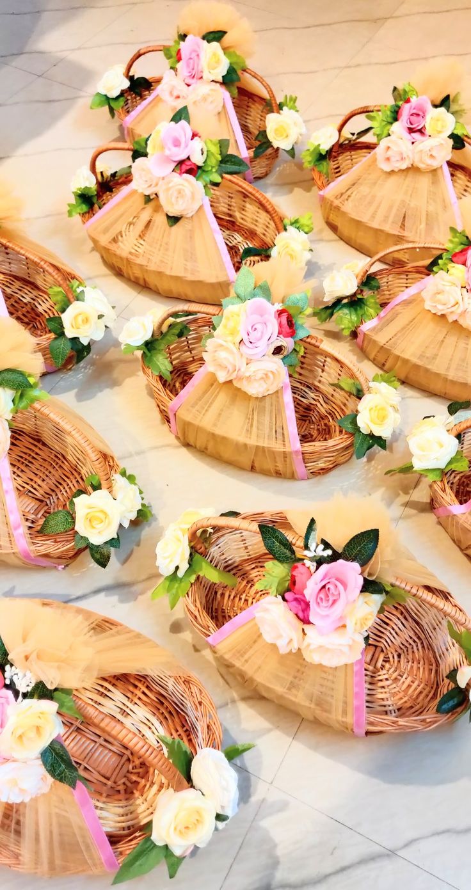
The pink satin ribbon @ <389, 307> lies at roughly 174 centimetres from the camera.
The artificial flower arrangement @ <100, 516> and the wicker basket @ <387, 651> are 41 centimetres apart.
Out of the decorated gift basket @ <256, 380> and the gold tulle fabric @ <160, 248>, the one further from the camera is the gold tulle fabric.
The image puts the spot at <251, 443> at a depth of 161 centimetres.
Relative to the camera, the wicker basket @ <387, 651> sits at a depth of 148 centimetres.
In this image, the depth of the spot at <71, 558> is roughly 156 centimetres.
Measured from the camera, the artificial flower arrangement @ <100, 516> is 150 centimetres away.
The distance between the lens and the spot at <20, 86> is 240 centimetres.
